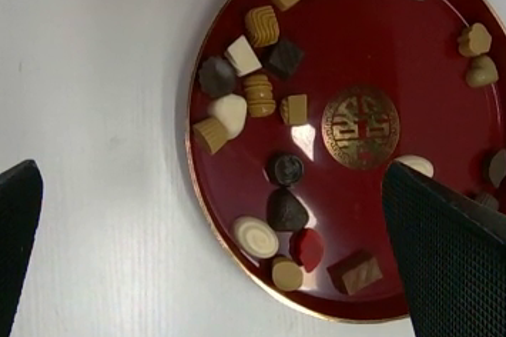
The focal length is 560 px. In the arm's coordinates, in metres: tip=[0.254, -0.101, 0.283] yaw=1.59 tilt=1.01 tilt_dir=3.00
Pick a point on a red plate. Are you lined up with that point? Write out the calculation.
Red plate: at (372, 42)
Going straight down, the gripper lands at: (121, 176)
Offset right in the picture: about 0.204 m
Offset up in the picture: about 0.111 m
Picture right, in the arm's axes = (cos(yaw), sin(yaw)) = (cos(1.59), sin(1.59)) = (-0.019, 1.000)
Picture up, in the arm's axes = (-sin(yaw), cos(yaw)) = (-1.000, -0.019)
Move = offset right * picture right + offset up * picture up = 0.204 * (-0.019, 1.000) + 0.111 * (-1.000, -0.019) = (-0.115, 0.202) m
Target = tip + move = (0.254, -0.101) + (-0.115, 0.202) = (0.139, 0.101) m
Length of the move = sqrt((-0.115)^2 + 0.202^2) = 0.232 m
Lined up (within 0.02 m)? 0.232 >= 0.02, so no
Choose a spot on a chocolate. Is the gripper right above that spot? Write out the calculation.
Chocolate: at (287, 214)
Going straight down, the gripper lands at: (121, 176)
Offset right in the picture: about 0.121 m
Offset up in the picture: about -0.028 m
Picture right, in the arm's axes = (cos(yaw), sin(yaw)) = (cos(1.59), sin(1.59)) = (-0.019, 1.000)
Picture up, in the arm's axes = (-sin(yaw), cos(yaw)) = (-1.000, -0.019)
Move = offset right * picture right + offset up * picture up = 0.121 * (-0.019, 1.000) + (-0.028) * (-1.000, -0.019) = (0.026, 0.122) m
Target = tip + move = (0.254, -0.101) + (0.026, 0.122) = (0.280, 0.021) m
Length of the move = sqrt(0.026^2 + 0.122^2) = 0.125 m
Lined up (within 0.02 m)? 0.125 >= 0.02, so no
